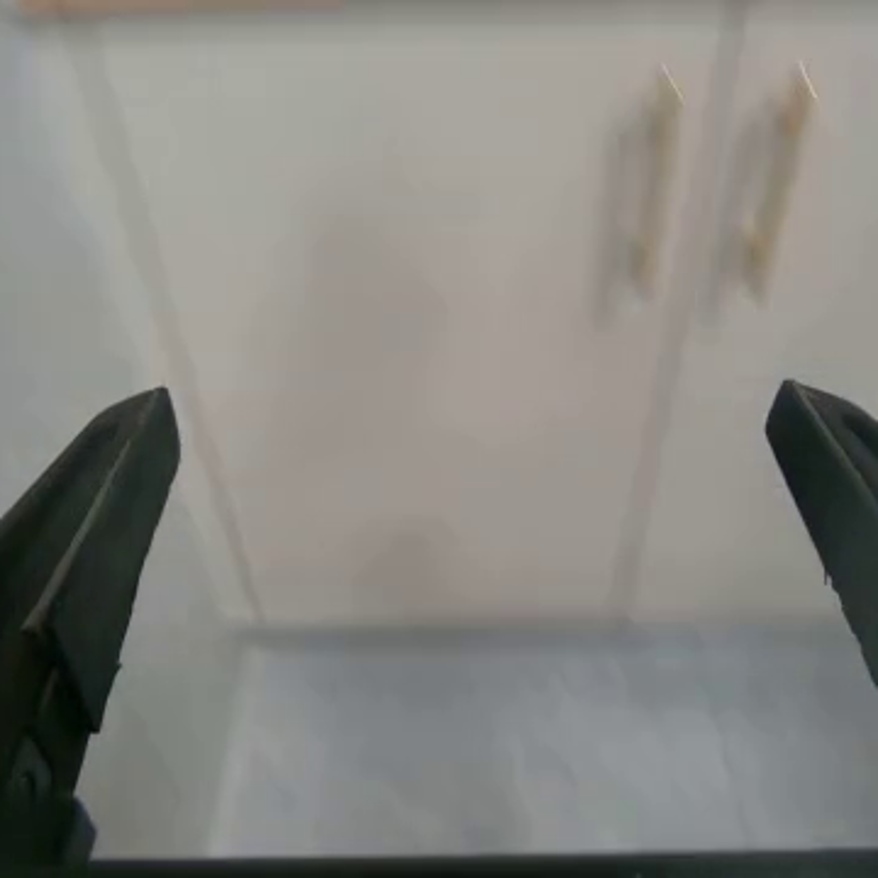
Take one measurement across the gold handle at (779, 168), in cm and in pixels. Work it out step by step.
Physical size ~ 15.3 cm
Edge pixels: (749, 286), (806, 69)
Size in the image = sqrt((806 - 749)**2 + (286 - 69)**2) = 224 px
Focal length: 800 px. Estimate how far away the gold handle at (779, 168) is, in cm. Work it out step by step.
Distance from the camera = focal length * physical size / size in the image = 800 * 15.3 / 224 = 54.6 cm
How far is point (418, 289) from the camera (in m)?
0.600
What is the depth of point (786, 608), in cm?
88.3
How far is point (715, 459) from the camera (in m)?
0.727
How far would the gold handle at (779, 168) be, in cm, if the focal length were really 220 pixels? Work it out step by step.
Distance from the camera = focal length * physical size / size in the image = 220 * 15.3 / 224 = 15.0 cm
